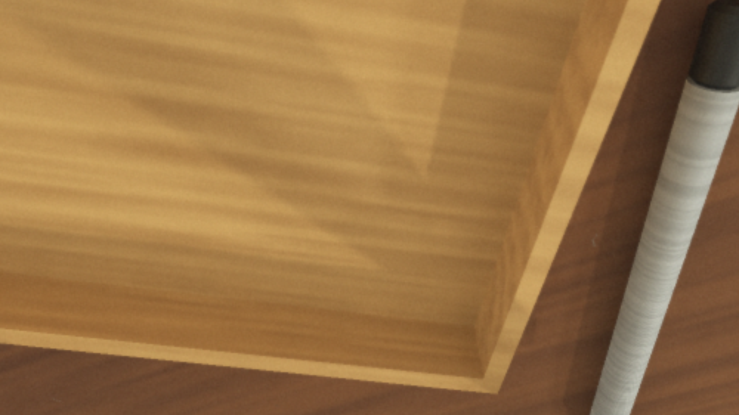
sensor-to-point at 733,155 distance (millimetres) ... 100
true distance the pen at pixel 680,194 to the point at 668,149 (millimetres) ... 8
the pen at pixel 680,194 distance from viewpoint (millimetres) ... 96
range to the point at 668,149 (millimetres) ... 95
viewer distance to the point at 441,272 (millimetres) ... 114
viewer distance to the point at 730,194 (millimetres) ... 105
estimated 3D distance, the point at 730,194 to the point at 690,284 (millimetres) ... 23
farther target (the point at 266,276, the point at 68,359) ... point at 68,359
